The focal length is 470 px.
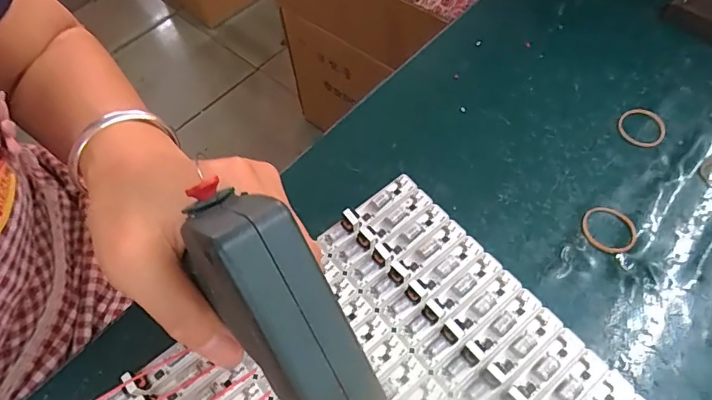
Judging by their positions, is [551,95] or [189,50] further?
[189,50]

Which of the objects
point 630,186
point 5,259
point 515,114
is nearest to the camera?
point 5,259

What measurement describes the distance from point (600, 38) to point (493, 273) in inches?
9.36

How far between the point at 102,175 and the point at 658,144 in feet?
1.12

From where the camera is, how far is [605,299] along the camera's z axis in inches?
10.71

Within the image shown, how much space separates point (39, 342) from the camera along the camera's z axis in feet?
1.05

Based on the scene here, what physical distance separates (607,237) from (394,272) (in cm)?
13.5

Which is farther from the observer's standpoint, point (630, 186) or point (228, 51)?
point (228, 51)

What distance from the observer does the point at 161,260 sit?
0.18 meters

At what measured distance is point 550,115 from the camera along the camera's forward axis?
0.33m

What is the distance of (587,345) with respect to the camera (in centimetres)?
25.8

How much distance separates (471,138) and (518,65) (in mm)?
77

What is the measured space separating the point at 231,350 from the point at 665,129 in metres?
0.32

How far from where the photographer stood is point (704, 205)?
0.968 feet

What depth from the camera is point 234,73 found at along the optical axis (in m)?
1.45

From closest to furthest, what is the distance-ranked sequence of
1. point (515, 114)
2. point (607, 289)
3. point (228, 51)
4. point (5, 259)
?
point (5, 259) → point (607, 289) → point (515, 114) → point (228, 51)

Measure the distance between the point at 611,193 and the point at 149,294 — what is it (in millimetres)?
276

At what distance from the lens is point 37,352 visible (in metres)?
0.32

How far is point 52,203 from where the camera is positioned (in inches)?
15.20

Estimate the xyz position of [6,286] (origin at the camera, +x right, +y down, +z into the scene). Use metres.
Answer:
(-0.183, 0.045, 0.245)

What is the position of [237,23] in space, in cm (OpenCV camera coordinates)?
(-36.8, -54.9, 146.1)

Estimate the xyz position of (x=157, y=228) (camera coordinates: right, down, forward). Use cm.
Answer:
(-7.9, 1.1, 18.8)

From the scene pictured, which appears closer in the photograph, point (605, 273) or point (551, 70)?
point (605, 273)
